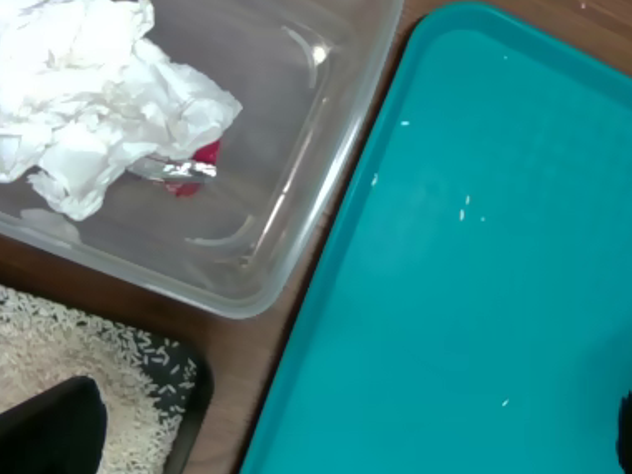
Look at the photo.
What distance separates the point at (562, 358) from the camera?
38.1 centimeters.
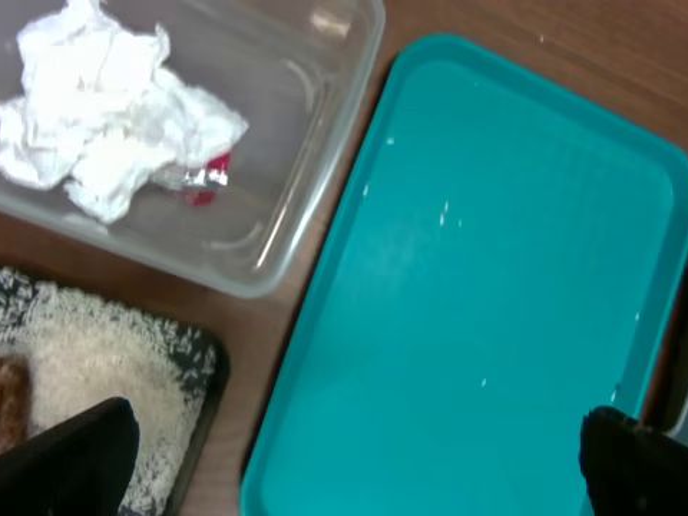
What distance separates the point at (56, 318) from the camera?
31.4 centimeters.
